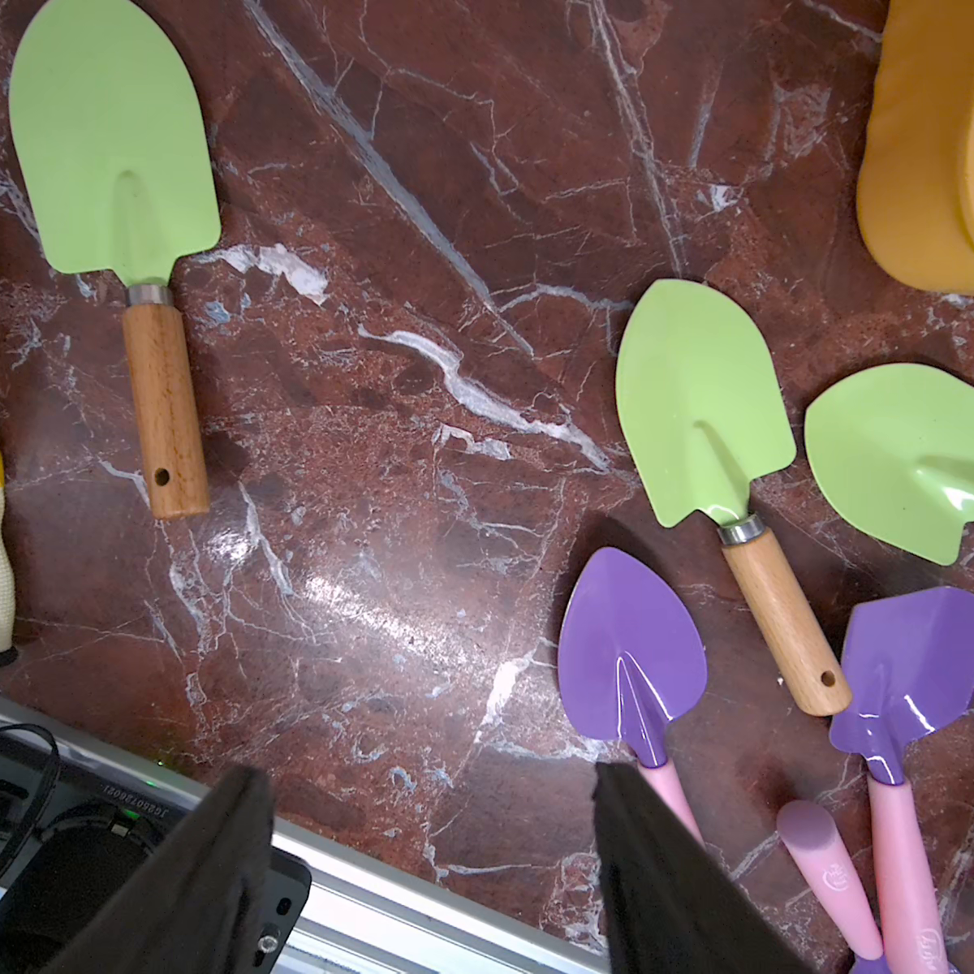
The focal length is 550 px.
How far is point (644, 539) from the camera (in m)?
0.259
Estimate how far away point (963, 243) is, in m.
0.183
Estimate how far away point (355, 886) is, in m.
0.293
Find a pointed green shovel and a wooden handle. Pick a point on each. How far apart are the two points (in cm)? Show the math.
Pointed green shovel: at (105, 109), depth ≈ 21.5 cm
Wooden handle: at (153, 322), depth ≈ 21.5 cm
Offset in the image plane ≈ 8.1 cm
Depth offset = 21.5 − 21.5 = 0.0 cm
Distance = √(offset in the image plane² + depth offset²) = √(8.1² + 0.0²) = 8.1 cm
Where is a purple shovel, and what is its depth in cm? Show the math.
Location: (630, 647)
Edges: (560, 691), (701, 696)
Size in the image = √((701 − 560)² + (696 − 691)²) = 141 px
Actual size ≈ 7.1 cm
Distance = focal length × actual size ÷ size in the image = 550 × 7.1 ÷ 141 = 27.7 cm
